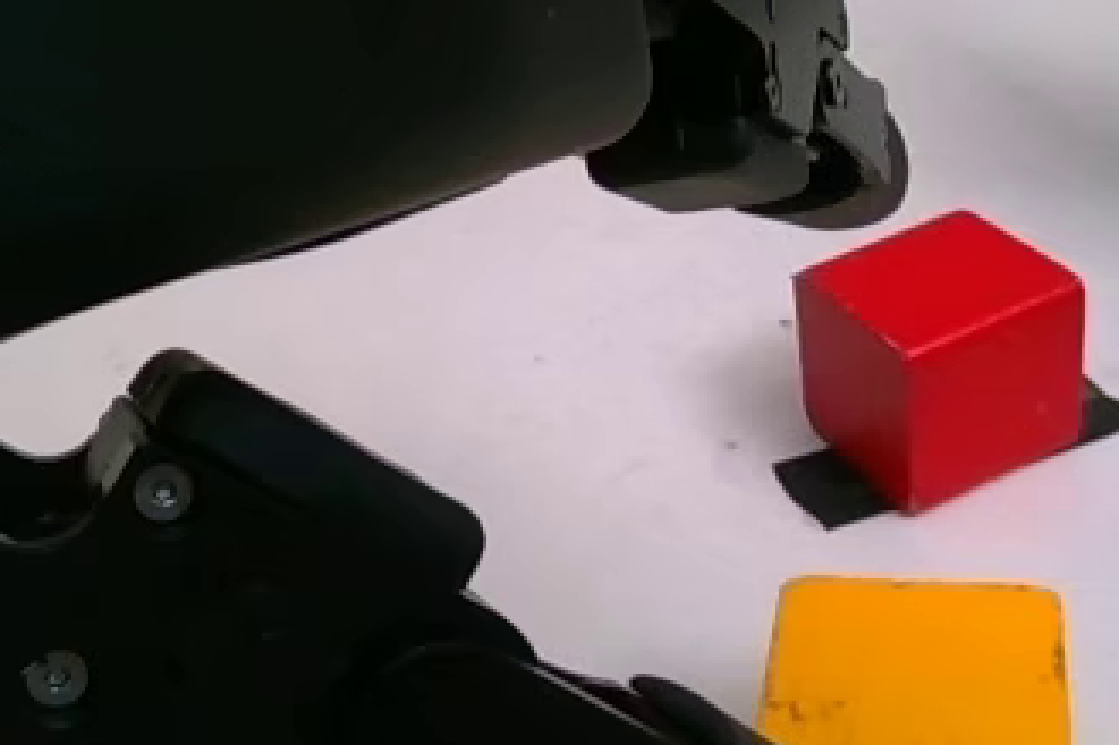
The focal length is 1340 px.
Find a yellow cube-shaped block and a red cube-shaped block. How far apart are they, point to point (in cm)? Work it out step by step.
Yellow cube-shaped block: at (923, 692), depth: about 20.5 cm
Red cube-shaped block: at (947, 328), depth: about 28.1 cm
Gap across the image: about 6.7 cm
Depth gap = 28.1 - 20.5 = 7.6 cm
Total distance = sqrt(gap across the image^2 + depth gap^2) = sqrt(6.7^2 + 7.6^2) = 10.1 cm
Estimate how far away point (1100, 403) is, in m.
0.325
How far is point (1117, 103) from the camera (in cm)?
41.7
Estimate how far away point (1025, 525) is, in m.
0.301
